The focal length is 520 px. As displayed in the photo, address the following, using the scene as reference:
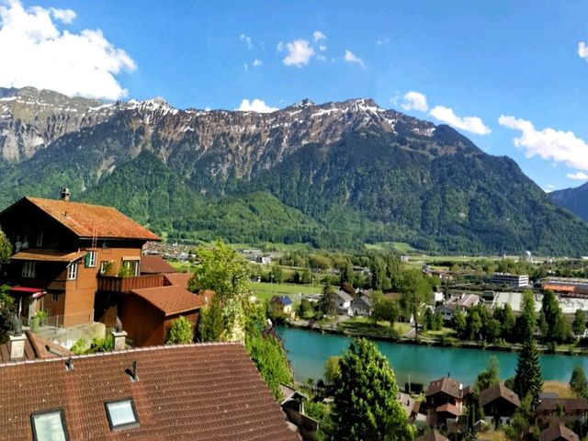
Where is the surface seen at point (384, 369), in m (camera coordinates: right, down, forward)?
(3.28, 5.42, 18.92)

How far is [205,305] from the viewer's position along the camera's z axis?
995 inches

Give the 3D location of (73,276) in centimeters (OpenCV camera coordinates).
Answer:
(-959, 241, 2264)

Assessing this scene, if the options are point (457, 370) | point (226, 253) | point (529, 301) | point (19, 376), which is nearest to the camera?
point (19, 376)

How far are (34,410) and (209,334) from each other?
1318 centimetres

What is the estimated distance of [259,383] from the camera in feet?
40.8

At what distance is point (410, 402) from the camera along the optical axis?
3966cm

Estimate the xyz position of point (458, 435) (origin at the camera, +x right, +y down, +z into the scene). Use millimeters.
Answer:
(10566, 13745, 33406)

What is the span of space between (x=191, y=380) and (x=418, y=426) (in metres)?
27.6

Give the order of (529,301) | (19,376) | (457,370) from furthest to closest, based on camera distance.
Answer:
(529,301), (457,370), (19,376)

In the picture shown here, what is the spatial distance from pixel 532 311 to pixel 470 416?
43072mm

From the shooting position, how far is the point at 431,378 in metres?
51.0

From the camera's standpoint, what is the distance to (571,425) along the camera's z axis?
32625 mm

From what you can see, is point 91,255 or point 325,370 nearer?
point 91,255

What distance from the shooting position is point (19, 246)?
24141mm

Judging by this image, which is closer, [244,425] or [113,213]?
[244,425]

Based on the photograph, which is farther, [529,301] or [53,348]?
[529,301]

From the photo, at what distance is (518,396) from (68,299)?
33.2 m

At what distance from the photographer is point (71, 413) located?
961 cm

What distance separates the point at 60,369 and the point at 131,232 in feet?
53.9

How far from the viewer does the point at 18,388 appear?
31.7 ft

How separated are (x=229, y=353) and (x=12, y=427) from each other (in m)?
4.98

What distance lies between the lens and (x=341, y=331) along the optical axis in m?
76.7
